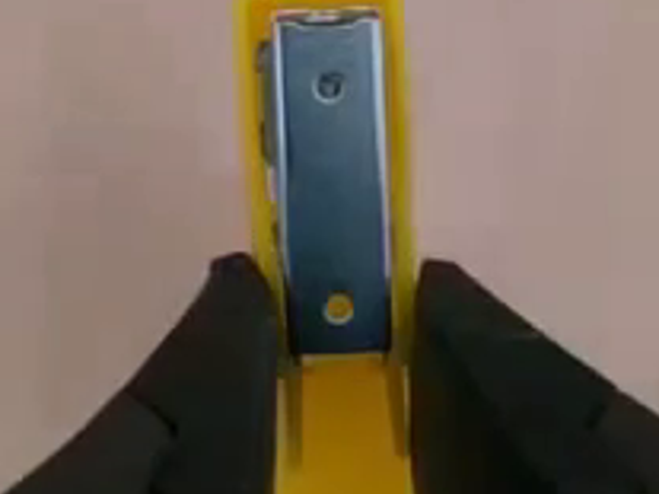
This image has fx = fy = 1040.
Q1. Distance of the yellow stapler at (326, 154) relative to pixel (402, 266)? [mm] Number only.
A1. 13

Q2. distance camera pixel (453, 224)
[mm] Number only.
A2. 209

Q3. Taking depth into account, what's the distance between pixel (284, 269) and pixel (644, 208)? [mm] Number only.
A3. 139

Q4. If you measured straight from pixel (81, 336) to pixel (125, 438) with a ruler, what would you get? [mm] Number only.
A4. 129

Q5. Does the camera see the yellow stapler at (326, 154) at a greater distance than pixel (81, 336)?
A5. no

